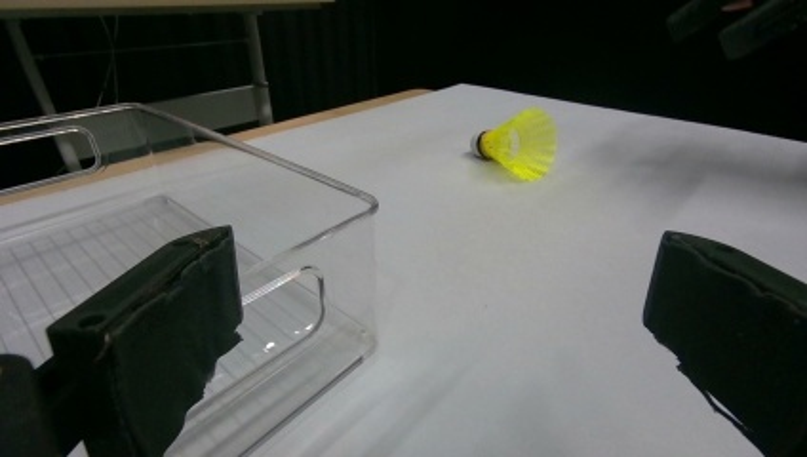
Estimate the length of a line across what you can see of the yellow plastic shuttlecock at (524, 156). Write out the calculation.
Actual size ~ 5.8 cm
Edge pixels: (506, 122), (535, 177)
Size in pixels = sqrt((535 - 506)**2 + (177 - 122)**2) = 62 px
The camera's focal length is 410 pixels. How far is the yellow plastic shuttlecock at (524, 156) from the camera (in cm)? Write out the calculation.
Depth = focal length * actual size / size in pixels = 410 * 5.8 / 62 = 38.4 cm
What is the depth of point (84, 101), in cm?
175.6
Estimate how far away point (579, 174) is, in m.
0.394
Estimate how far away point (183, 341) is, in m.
0.069
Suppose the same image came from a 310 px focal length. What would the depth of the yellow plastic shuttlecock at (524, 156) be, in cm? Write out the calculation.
Depth = focal length * actual size / size in pixels = 310 * 5.8 / 62 = 29.0 cm
